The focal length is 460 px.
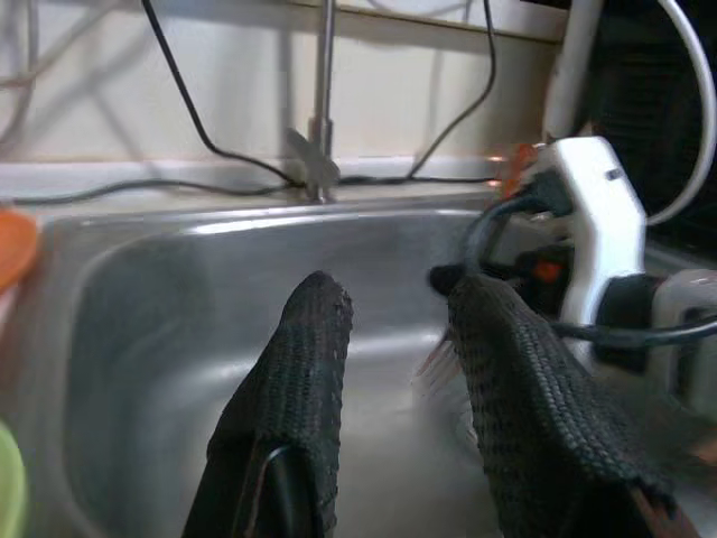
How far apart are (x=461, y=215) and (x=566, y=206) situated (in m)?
0.379

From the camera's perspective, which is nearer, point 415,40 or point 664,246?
point 664,246

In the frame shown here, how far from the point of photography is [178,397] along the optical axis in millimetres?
430

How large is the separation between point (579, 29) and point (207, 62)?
0.433 meters

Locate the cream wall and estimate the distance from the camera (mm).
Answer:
[91,101], 436 mm

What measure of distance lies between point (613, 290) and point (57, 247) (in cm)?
37.9

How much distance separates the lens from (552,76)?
1.937 ft

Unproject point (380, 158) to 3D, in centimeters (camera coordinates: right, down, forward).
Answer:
(2.3, -14.5, 60.2)

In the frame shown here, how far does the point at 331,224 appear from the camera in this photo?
19.24 inches

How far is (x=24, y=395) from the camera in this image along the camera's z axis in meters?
0.206

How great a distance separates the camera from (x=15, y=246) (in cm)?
31.5

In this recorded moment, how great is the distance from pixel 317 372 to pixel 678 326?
0.142 metres

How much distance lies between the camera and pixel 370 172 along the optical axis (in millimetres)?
593

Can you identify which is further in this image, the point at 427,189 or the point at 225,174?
the point at 427,189

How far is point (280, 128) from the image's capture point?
53.2cm

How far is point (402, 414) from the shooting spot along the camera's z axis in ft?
1.630

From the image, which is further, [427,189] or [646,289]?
[427,189]

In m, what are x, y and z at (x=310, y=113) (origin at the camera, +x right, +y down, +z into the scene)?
(-0.063, -0.183, 0.537)
